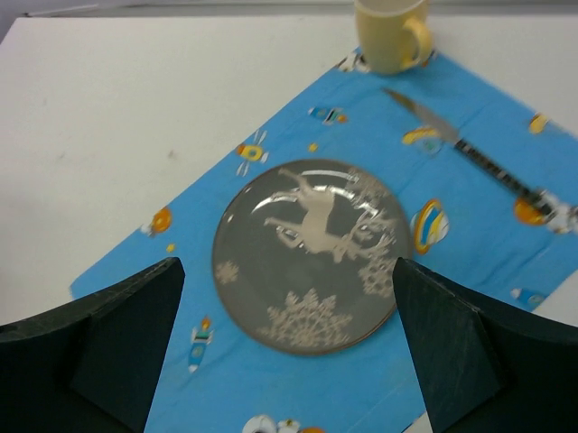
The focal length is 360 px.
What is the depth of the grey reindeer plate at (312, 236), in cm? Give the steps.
True size ≈ 20.9 cm
Edges: (282, 350), (337, 162)
Size in the image = √((337 - 282)² + (350 - 162)²) = 196 px
Depth = focal length × true size / size in the image = 360 × 20.9 / 196 = 38.4 cm
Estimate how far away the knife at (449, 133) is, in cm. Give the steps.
True size ≈ 22.2 cm
Edges: (391, 90), (553, 211)
Size in the image = √((553 - 391)² + (211 - 90)²) = 202 px
Depth = focal length × true size / size in the image = 360 × 22.2 / 202 = 39.6 cm
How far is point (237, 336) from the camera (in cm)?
37.5
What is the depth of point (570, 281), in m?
0.323
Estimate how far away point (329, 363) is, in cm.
34.5
